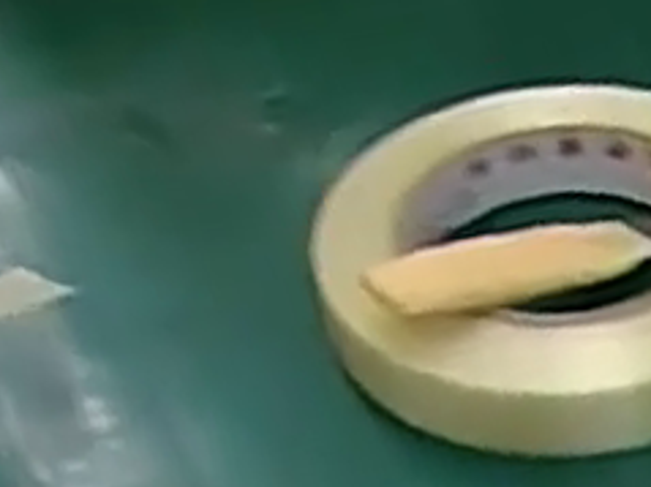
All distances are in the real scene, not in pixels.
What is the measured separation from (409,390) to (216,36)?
19.3cm

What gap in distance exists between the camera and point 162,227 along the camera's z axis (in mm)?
592

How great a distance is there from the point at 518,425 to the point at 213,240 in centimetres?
18.5

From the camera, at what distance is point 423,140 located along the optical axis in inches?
19.90

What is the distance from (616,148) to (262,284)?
5.89 inches

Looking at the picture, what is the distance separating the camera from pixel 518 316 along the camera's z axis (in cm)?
44.4

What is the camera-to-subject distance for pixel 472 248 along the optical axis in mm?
464

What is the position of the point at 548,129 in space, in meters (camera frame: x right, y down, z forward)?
(0.061, -0.031, 0.510)

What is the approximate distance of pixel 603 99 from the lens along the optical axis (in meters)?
0.514

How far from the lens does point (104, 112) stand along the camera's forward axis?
1.879 feet

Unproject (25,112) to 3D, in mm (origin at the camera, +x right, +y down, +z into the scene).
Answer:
(-89, -39, 582)

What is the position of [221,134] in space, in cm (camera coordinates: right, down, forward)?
(-3.0, -3.2, 56.6)

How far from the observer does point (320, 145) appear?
0.568 m

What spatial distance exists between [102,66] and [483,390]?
0.705 feet

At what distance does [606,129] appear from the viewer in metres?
0.505

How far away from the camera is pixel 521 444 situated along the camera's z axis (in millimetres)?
438
